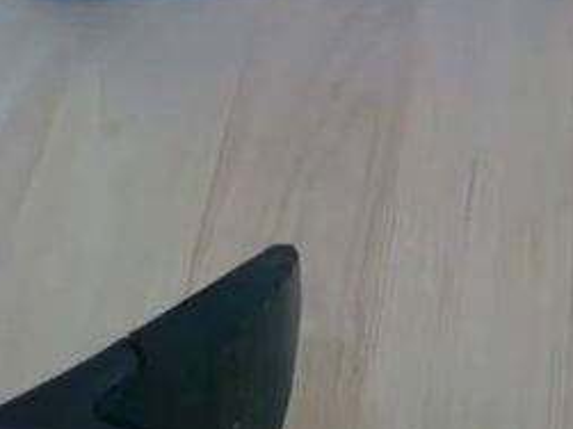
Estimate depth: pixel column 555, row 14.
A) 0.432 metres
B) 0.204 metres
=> B
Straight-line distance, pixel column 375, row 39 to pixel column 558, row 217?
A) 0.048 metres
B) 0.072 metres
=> B
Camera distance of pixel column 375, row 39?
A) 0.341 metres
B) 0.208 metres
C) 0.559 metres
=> B
